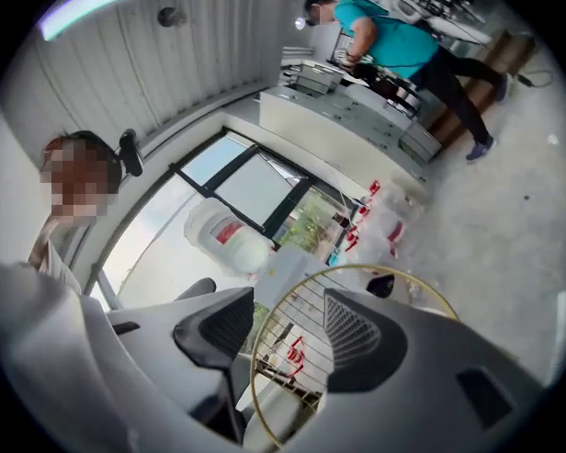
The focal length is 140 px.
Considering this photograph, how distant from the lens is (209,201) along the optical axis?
66.5cm

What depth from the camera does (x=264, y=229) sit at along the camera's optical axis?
124.7 centimetres

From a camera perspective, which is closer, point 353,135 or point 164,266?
point 353,135

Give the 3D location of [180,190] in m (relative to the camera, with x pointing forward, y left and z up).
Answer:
(1.348, 1.172, 0.406)

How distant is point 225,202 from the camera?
126.6 centimetres

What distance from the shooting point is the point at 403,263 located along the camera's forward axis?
745 mm

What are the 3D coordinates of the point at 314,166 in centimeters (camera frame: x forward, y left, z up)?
(138.0, -33.6, 63.4)

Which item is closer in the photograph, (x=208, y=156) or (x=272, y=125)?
(x=272, y=125)

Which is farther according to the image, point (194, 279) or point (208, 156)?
point (208, 156)

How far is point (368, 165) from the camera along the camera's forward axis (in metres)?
1.011

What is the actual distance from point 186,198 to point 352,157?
169.9cm

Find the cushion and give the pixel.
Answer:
(273, 419)

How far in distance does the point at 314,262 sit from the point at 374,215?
63.2cm

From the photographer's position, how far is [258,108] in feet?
4.856

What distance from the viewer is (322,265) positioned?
60.1cm

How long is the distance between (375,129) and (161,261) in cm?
237.6

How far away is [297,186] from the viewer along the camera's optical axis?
1446mm

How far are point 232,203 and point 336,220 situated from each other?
1.044m
